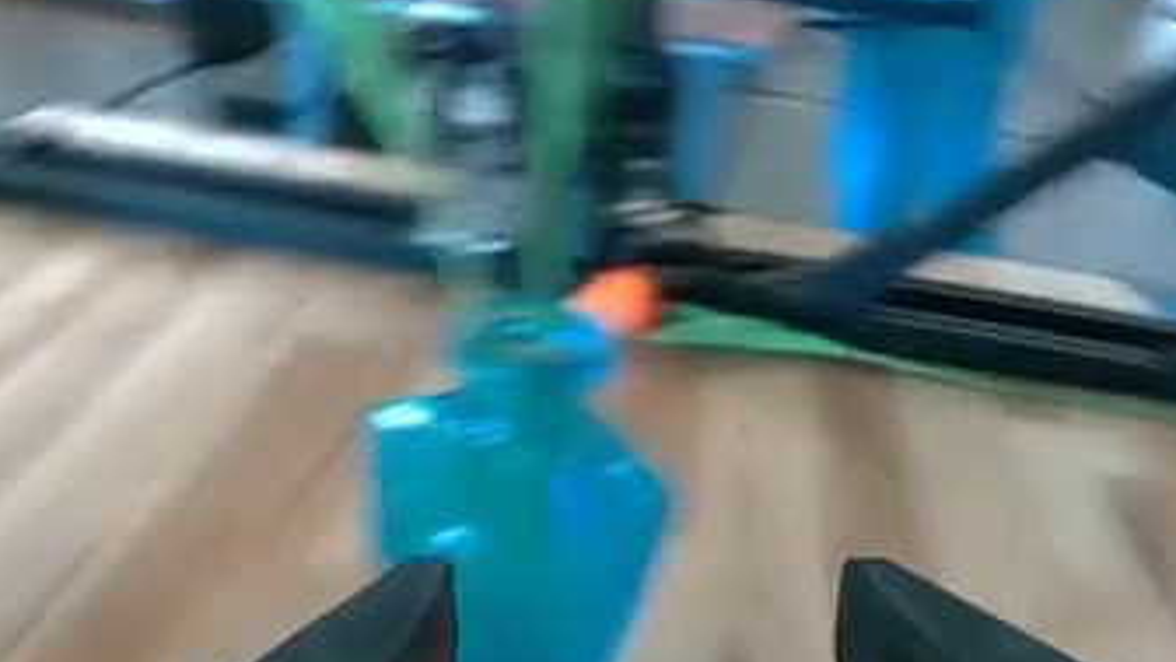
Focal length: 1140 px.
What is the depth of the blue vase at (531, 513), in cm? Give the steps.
Physical span: about 7.3 cm
Edges: (397, 562), (650, 470)
Span in the image = sqrt((650 - 397)^2 + (562 - 470)^2) = 269 px
Distance = focal length * physical span / span in the image = 1140 * 7.3 / 269 = 30.9 cm
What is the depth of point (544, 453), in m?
0.298
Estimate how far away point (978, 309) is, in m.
0.646
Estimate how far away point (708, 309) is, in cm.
62.7
